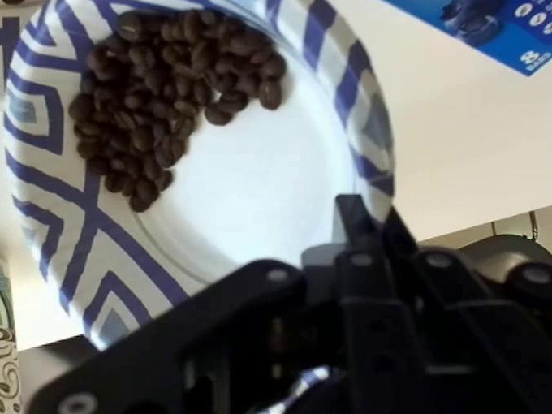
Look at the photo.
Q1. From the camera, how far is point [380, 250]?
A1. 13.8 cm

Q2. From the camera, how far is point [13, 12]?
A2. 23.8 cm

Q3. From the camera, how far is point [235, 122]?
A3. 19.8 cm

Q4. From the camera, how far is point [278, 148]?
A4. 19.3 cm

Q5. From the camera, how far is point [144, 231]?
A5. 22.0 cm

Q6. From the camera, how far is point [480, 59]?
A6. 33.0 cm

